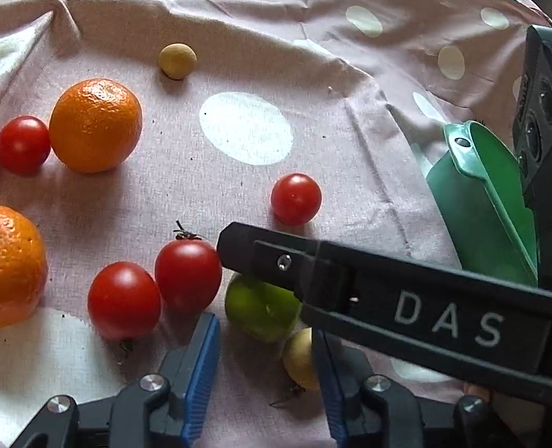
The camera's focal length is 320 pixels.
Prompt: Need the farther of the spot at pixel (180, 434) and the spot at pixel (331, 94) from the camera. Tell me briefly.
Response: Looks like the spot at pixel (331, 94).

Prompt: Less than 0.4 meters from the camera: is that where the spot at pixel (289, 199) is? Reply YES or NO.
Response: YES.

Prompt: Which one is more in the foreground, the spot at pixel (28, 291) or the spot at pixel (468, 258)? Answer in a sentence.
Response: The spot at pixel (28, 291) is closer to the camera.

